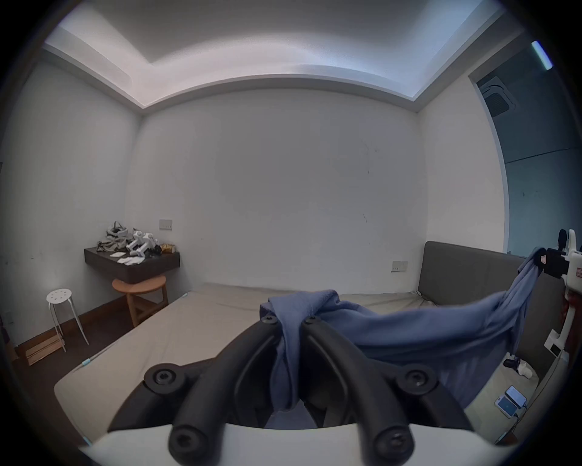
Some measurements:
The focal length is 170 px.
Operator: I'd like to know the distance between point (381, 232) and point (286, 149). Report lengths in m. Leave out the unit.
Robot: 1.05
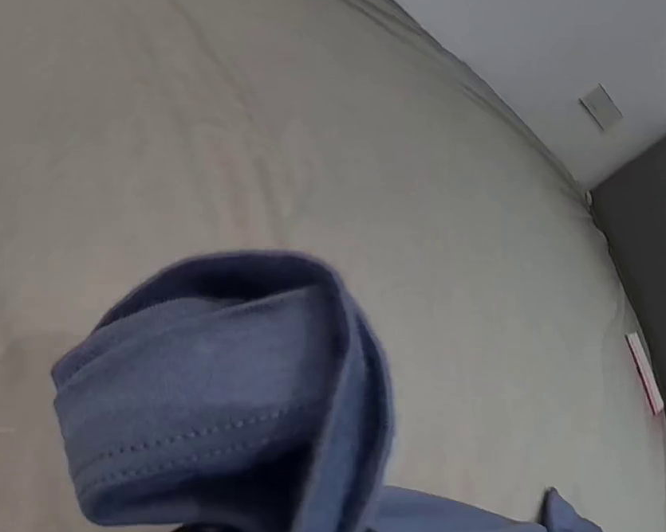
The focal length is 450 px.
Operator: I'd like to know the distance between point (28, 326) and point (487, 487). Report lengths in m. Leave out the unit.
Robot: 0.38
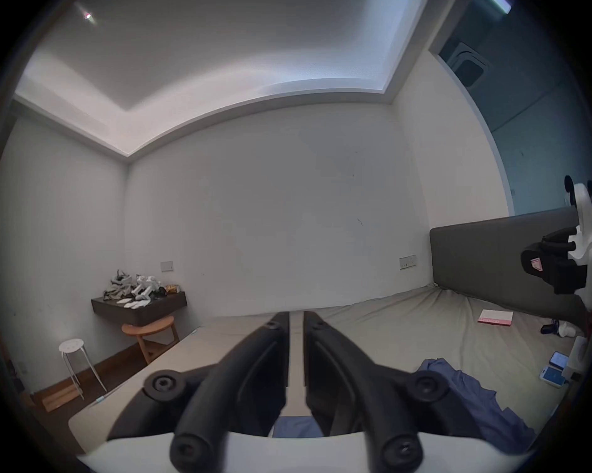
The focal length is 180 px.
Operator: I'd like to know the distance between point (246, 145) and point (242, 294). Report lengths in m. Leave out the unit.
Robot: 1.30
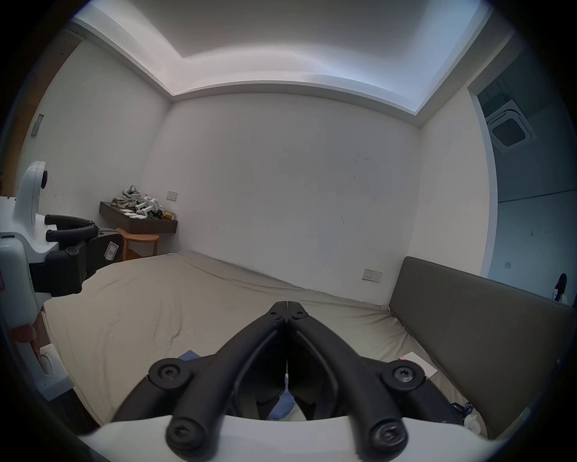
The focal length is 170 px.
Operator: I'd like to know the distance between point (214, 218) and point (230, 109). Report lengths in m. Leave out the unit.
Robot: 1.24
